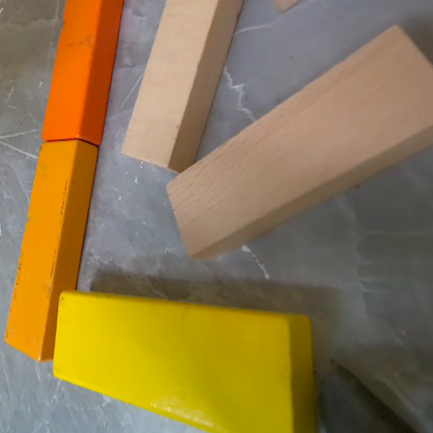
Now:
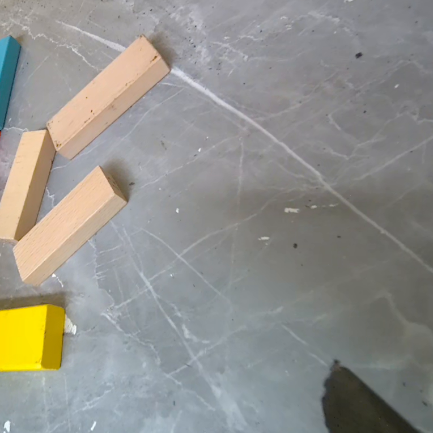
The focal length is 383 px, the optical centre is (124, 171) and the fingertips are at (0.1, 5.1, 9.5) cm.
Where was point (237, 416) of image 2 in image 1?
out of view
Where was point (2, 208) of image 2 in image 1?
[143, 104]
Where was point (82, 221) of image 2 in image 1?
[352, 159]
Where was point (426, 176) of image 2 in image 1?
out of view
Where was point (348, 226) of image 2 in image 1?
out of view
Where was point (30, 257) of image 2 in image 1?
[206, 213]
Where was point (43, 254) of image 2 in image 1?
[241, 213]
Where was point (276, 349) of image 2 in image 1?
out of view
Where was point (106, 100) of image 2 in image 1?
out of view
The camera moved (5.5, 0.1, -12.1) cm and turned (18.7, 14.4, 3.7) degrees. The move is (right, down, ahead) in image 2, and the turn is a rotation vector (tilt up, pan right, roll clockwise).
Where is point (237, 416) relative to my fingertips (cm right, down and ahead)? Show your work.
Same point in image 1: out of view, so can't triangulate
Depth ≈ 15.7 cm
Right of the camera ≈ 4.6 cm
Down from the camera ≈ 9.4 cm
From the fingertips = (right, down, depth) - fingertips = (4.6, 9.4, 15.7) - (0.1, 5.1, 9.5) = (4.5, 4.3, 6.2) cm
Between the fingers? no
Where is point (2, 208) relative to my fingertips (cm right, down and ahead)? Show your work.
Same point in image 1: (143, 104)
Lens distortion: small
Corrected for the turn = (143, 104) rotated by (-18.7, -14.4, -3.7) degrees = (45, 233)
Disparity in x = 45 - 2 = 43 px
Pixels from centre = 45 - 124 = -79 px
Depth = (focal length · move right - pixels from centre · move ahead) / disparity = (383 · 5.5 - (-79) · (-12.1)) / 43 = (2106.5 - 955.9) / 43 = 1150.6 / 43 = 26.8 cm
Right of the camera = (x - centre x) · depth / focal length = (2 - 124) · 26.8 / 383 = -8.5 cm
Down from the camera = (y - centre y) · depth / focal length = (208 - 171) · 26.8 / 383 = 2.6 cm
From the fingertips = (right, down, depth) - fingertips = (-8.5, 2.6, 26.8) - (0.1, 5.1, 9.5) = (-8.6, -2.5, 17.3) cm
Between the fingers? no
